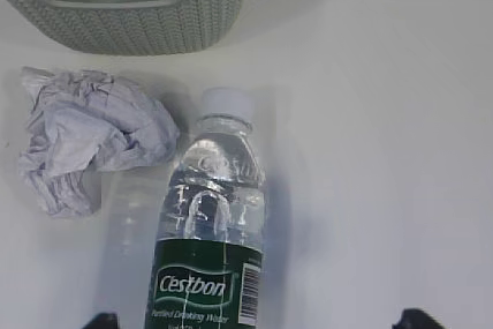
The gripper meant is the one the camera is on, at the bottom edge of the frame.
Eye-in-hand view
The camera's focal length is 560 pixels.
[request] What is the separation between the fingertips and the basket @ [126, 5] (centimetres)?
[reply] 23
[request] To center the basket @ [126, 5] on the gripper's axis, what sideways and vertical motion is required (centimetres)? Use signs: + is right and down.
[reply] -6, -5
